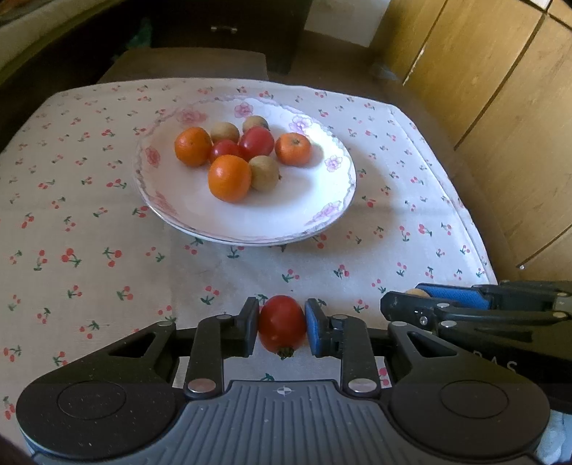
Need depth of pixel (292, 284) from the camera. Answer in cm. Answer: Along the camera's viewing axis, pixel (292, 284) is 19.3 cm out.
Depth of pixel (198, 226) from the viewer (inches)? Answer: The distance between the lens and pixel (198, 226) is 7.3 in.
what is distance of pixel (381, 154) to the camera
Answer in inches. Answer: Measured from the camera, pixel (381, 154) is 12.3 in away.
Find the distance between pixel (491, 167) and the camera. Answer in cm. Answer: Seen from the camera, pixel (491, 167) lies at a depth of 58.3 cm.
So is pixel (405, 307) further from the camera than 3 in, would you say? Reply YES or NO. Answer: YES.
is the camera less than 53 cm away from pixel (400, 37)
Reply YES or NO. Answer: NO.
